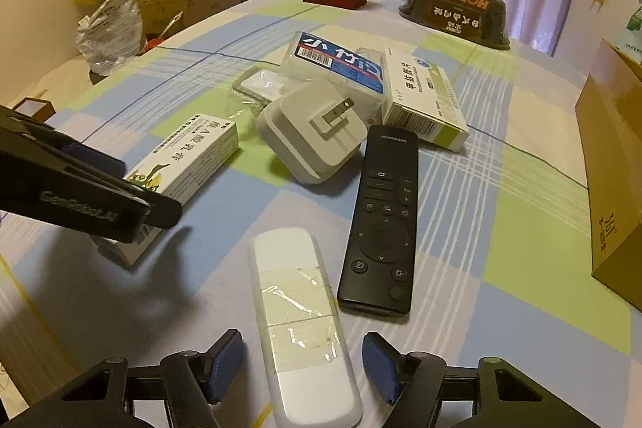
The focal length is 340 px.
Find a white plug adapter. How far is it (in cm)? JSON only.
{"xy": [311, 127], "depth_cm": 19.9}
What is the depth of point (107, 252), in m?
0.198
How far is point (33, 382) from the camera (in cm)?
14.7
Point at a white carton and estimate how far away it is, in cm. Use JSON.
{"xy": [179, 166], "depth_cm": 20.2}
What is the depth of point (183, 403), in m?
0.068
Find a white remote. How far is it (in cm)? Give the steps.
Location: (309, 368)
Edges: (260, 339), (339, 323)
Size in the image = √((339 - 260)² + (339 - 323)²) = 81 px
Actual size ≈ 3.8 cm
Depth = focal length × actual size / size in the image = 340 × 3.8 / 81 = 16.0 cm
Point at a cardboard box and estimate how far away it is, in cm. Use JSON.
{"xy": [421, 103], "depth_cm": 23.5}
